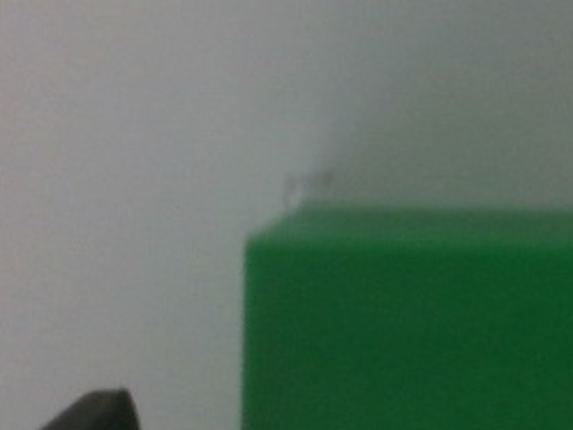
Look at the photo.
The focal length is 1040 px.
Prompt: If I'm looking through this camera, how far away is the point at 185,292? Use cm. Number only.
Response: 18.4

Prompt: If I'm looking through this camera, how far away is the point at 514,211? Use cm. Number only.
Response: 16.9

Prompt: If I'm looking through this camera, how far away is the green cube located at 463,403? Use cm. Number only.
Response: 12.4

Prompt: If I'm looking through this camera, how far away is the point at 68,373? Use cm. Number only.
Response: 18.8

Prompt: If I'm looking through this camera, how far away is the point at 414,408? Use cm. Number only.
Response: 12.5

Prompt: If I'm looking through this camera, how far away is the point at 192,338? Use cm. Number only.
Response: 18.4

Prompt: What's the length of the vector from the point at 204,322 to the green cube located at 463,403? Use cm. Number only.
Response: 6.9

